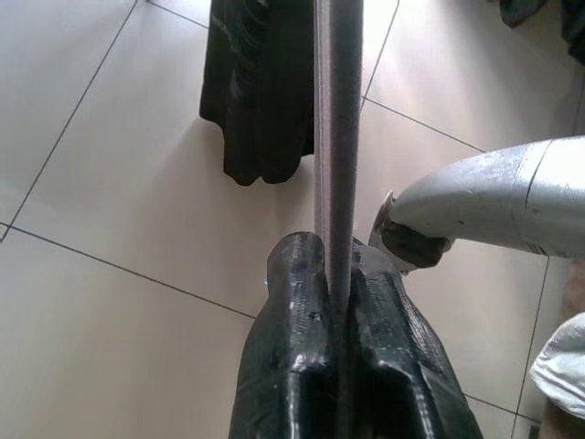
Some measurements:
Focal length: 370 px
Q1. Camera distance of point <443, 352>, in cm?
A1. 6.5 cm

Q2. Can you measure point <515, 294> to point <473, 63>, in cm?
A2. 59.2 cm

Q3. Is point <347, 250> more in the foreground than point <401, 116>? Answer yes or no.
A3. yes

